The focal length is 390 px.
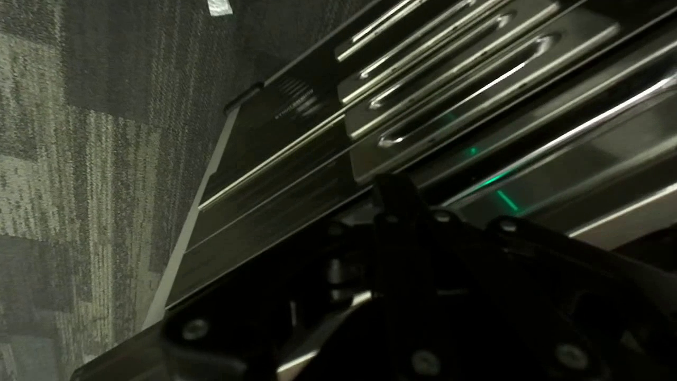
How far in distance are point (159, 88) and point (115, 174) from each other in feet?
0.981

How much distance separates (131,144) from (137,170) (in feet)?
0.259

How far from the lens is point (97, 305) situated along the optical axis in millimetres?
1355

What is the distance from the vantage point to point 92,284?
4.258 feet

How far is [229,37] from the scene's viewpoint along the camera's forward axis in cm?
89.1

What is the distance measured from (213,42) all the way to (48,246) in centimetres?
85.3

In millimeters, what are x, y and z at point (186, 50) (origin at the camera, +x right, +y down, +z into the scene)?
(-357, -331, 904)

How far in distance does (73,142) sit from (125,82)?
0.237 metres

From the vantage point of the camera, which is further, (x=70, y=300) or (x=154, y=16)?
(x=70, y=300)

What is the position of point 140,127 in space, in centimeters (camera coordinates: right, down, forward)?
(-51.3, -16.7, 100.2)

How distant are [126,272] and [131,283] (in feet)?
0.158

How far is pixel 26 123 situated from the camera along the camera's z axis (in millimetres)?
980

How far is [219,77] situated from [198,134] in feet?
0.555

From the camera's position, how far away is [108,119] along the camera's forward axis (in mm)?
985

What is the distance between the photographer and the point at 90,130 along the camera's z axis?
998 mm

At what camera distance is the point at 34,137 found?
1001 mm

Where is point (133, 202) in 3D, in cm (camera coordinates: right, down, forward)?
(-60.0, 3.0, 112.7)

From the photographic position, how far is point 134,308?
137.4 cm

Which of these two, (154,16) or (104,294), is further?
(104,294)

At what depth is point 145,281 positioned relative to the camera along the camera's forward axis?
1.303m
